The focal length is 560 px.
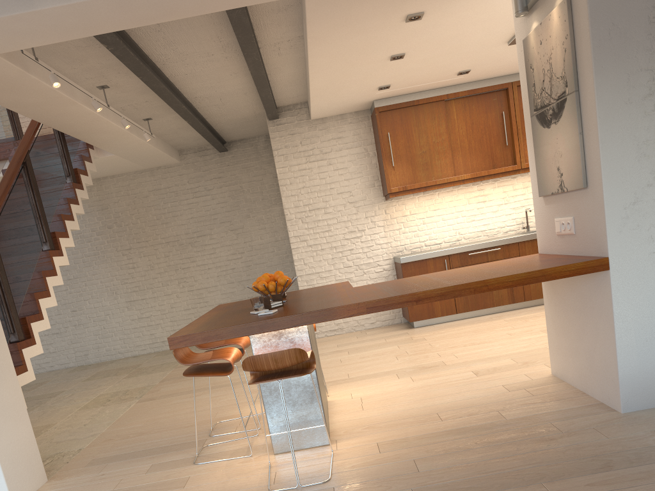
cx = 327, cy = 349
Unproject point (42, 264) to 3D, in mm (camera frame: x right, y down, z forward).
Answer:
(-2817, -835, 5512)

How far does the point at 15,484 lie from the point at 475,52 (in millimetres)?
5466

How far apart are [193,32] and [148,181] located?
4.71m

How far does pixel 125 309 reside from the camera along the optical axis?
358 inches

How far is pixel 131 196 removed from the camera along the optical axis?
8770mm

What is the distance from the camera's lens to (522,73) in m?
3.78

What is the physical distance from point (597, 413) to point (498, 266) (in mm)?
1106

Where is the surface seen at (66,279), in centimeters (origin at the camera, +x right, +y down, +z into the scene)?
(-422, -113, 900)

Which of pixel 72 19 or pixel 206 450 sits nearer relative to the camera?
pixel 72 19

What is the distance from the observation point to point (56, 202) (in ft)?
19.5

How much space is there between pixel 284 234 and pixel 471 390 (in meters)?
5.49

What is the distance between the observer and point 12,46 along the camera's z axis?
10.9ft

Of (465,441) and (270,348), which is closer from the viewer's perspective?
(465,441)

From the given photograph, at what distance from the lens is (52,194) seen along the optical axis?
590 centimetres

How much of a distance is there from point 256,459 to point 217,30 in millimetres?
3357

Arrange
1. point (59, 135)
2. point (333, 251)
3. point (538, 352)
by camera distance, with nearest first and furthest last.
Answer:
point (538, 352) → point (59, 135) → point (333, 251)

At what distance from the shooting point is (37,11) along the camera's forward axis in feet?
9.77

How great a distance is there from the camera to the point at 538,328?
5.84 m

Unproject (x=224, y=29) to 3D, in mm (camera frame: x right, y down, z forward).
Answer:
(-810, -2530, 4402)

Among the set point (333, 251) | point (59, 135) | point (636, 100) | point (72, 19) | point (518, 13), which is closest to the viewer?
point (636, 100)

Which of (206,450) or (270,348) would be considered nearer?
(270,348)

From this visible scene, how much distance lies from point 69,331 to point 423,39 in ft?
23.2

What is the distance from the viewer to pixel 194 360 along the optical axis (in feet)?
12.4
